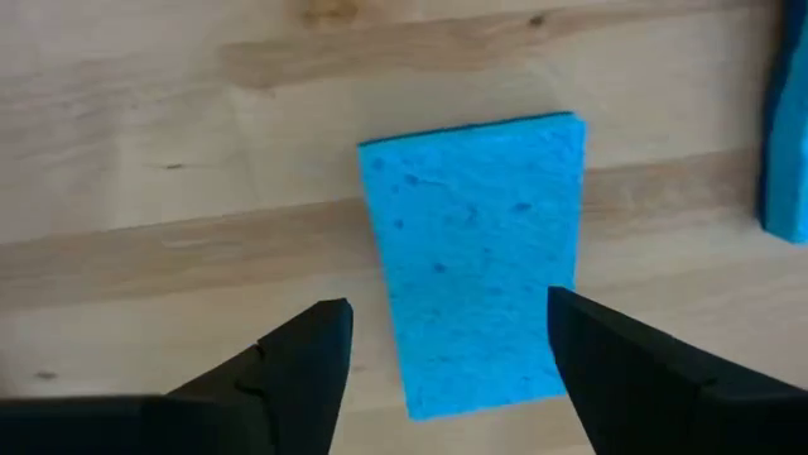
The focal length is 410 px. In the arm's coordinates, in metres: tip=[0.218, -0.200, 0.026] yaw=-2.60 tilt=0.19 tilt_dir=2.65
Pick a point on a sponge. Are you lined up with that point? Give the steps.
Sponge: at (476, 253)
Where the gripper would land: (434, 265)
Gap right in the picture ≈ 0.013 m
Gap up in the picture ≈ 0.004 m
Picture right, in the arm's axes = (cos(yaw), sin(yaw)) = (cos(-2.60), sin(-2.60)) = (-0.857, -0.516)
Picture up, in the arm's axes = (-sin(yaw), cos(yaw)) = (0.516, -0.857)
Move = gap right · picture right + gap up · picture up = 0.013 · (-0.857, -0.516) + 0.004 · (0.516, -0.857) = (-0.009, -0.010) m
Goal = tip + move = (0.218, -0.200) + (-0.009, -0.010) = (0.209, -0.210) m
Distance to move = √((-0.009)² + (-0.010)²) = 0.013 m
Lined up (within 0.02 m)? 0.013 < 0.02, so yes
